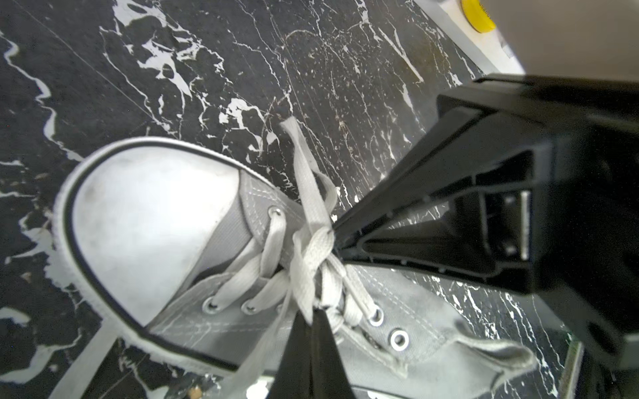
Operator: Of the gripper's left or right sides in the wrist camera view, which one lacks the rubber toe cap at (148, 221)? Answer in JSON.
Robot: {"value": "right"}
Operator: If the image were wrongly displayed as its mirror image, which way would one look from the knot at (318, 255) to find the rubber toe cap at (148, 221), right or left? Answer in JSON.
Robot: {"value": "right"}
